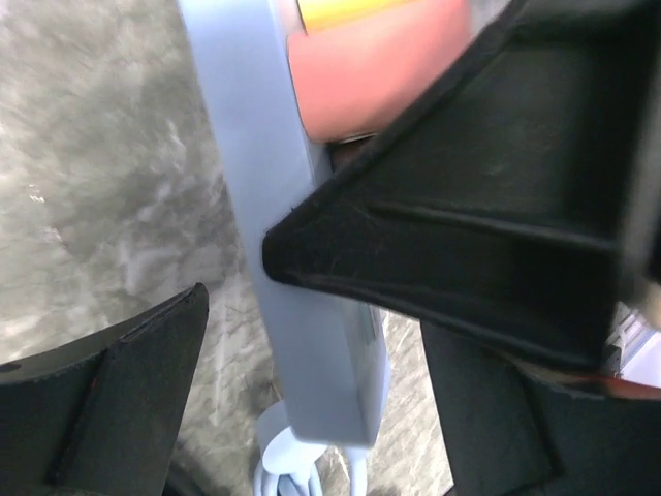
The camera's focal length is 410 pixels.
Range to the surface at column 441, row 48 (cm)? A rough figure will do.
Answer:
8
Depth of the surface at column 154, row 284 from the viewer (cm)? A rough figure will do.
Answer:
17
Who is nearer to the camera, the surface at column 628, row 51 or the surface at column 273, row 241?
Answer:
surface at column 628, row 51
